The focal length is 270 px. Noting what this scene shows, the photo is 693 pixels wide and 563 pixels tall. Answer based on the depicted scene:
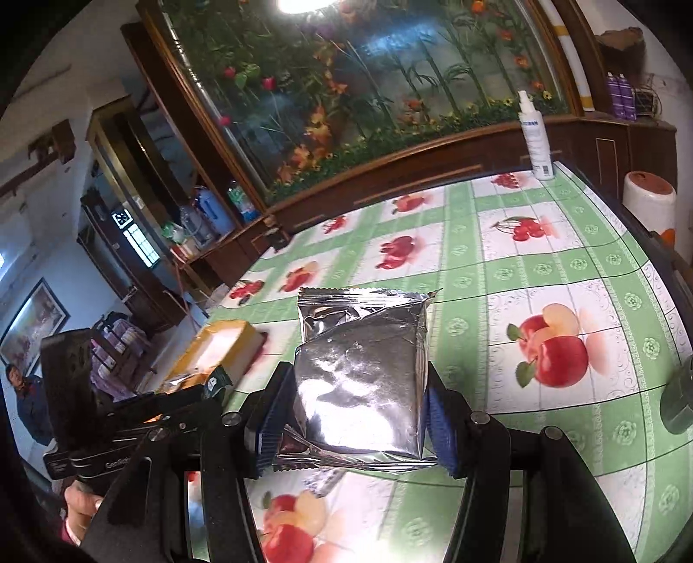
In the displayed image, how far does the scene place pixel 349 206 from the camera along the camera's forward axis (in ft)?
4.388

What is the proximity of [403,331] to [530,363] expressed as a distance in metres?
0.154

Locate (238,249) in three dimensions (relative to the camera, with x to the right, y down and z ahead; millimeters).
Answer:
(-723, -309, 1554)

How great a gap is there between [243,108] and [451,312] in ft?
5.068

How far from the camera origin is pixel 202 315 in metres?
2.471

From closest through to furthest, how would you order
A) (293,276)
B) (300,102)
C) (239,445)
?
(239,445) → (293,276) → (300,102)

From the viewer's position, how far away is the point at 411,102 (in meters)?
0.960

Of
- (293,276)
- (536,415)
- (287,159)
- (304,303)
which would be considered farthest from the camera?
(287,159)

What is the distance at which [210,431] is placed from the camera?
0.068 m

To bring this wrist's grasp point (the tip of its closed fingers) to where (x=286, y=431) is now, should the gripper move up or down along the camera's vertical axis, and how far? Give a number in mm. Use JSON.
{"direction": "down", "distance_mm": 19}

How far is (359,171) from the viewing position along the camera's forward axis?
3.876ft

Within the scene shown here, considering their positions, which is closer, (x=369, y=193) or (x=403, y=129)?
(x=403, y=129)

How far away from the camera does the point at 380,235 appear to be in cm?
48.7

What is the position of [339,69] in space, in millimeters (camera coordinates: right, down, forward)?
(-64, -1061, 891)

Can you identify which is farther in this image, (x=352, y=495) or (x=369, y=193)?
(x=369, y=193)

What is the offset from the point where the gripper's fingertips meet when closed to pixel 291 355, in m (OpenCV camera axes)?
(-0.084, 0.039, 0.215)

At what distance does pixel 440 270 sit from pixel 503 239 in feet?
0.331

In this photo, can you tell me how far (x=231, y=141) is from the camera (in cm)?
127.6

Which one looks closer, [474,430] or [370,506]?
[474,430]

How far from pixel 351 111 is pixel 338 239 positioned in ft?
2.959

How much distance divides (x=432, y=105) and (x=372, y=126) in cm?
31.4

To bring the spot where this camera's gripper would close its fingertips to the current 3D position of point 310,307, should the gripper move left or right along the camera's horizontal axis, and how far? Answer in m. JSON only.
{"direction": "left", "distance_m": 0.022}

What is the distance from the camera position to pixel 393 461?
8.3 cm

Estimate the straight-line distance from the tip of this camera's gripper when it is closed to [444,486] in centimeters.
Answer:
11.9

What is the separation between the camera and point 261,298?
532mm

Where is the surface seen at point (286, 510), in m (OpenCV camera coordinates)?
(-0.061, 0.191, 0.179)

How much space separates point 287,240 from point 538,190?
0.620 m
